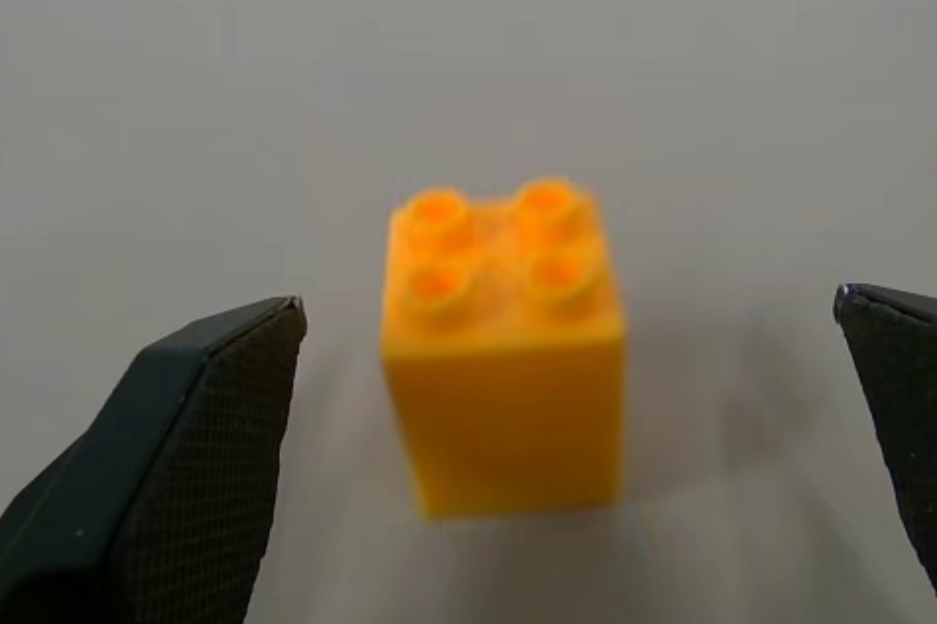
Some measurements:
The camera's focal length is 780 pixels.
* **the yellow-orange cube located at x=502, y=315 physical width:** 3cm
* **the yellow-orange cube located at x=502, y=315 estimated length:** 5cm
